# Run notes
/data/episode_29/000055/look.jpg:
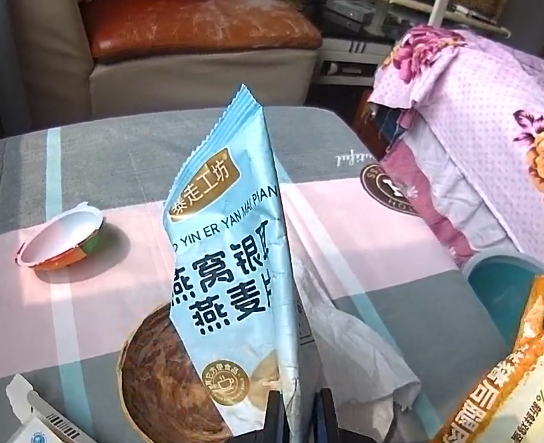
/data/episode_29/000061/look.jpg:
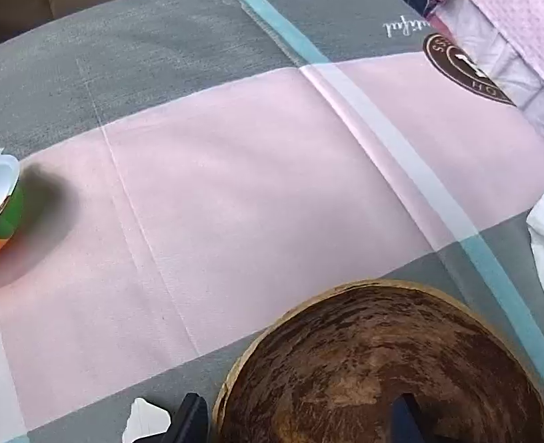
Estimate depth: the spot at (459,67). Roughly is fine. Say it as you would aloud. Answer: Ten inches.
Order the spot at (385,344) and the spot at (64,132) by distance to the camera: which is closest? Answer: The spot at (385,344).
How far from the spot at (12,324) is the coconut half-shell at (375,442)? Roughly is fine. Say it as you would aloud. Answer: Six inches.
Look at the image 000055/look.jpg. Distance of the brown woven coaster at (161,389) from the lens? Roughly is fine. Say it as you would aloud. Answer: Nine inches.
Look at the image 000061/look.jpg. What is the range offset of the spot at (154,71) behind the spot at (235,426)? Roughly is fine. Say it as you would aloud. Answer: Four inches.
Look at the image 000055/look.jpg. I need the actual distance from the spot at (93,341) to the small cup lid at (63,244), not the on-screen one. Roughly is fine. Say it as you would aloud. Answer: Three inches.
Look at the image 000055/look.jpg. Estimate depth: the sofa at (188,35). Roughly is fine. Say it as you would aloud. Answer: Thirty-eight inches.
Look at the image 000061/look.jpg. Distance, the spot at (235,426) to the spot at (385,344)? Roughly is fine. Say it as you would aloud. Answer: Two inches.
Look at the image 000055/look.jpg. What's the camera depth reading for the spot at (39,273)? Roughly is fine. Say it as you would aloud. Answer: Eleven inches.
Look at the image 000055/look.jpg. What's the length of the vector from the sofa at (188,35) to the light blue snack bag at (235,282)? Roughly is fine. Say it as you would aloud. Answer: Thirty-nine inches.
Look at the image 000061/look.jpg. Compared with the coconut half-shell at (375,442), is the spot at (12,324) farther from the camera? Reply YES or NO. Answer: YES.
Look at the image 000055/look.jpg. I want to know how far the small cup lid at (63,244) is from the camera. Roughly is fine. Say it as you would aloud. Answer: Eleven inches.
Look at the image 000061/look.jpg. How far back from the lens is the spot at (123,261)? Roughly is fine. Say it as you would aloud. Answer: Six inches.
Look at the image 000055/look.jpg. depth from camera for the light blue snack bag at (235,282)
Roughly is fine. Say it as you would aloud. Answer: Four inches.
